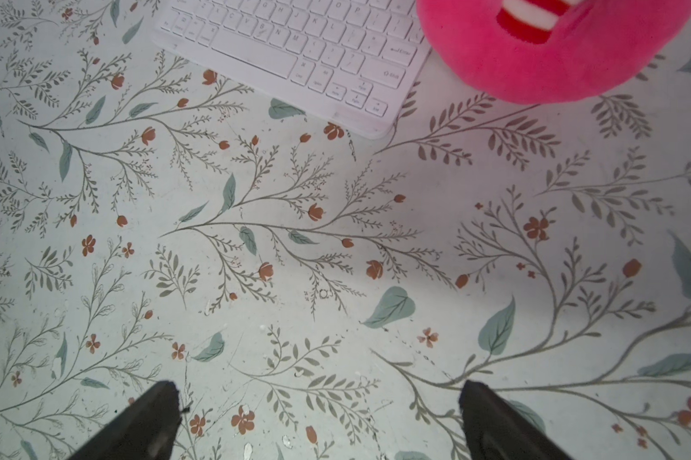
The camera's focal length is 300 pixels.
Moving forward 70 mm along where it's aimed, does the hand stay short of the pink plush toy at (552, 42)? Reply YES or NO.
YES
In the wrist camera, up or down from the end effector centerline, how far is the pink plush toy at (552, 42)?
up by 101 mm
Please say whether the pink plush toy at (552, 42) lies to the right of the robot's hand. Reply YES or NO.
YES
